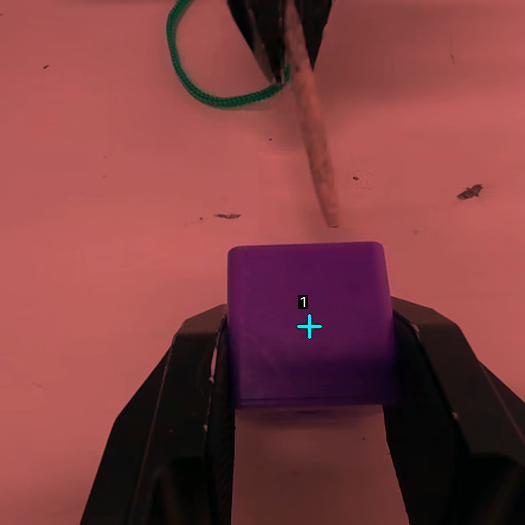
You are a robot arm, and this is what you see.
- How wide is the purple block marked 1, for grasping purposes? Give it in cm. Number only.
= 2.8
